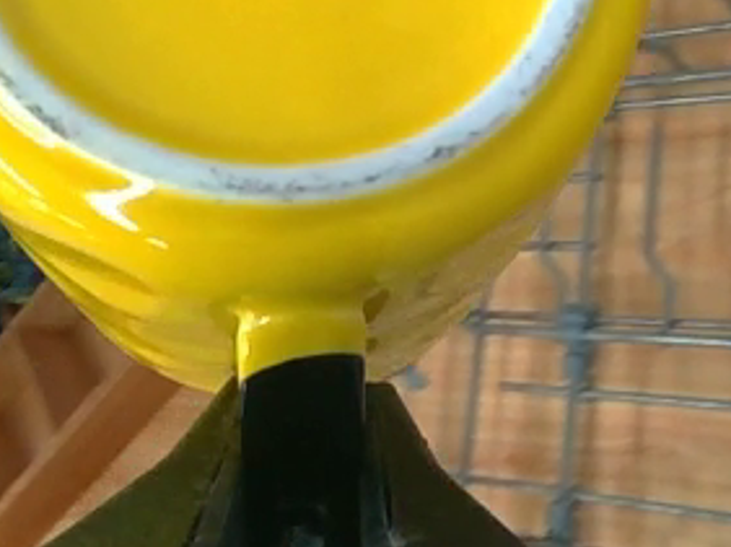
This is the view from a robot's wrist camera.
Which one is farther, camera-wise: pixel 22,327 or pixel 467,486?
pixel 22,327
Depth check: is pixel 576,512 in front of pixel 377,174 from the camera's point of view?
no
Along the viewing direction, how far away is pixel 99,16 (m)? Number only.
0.097
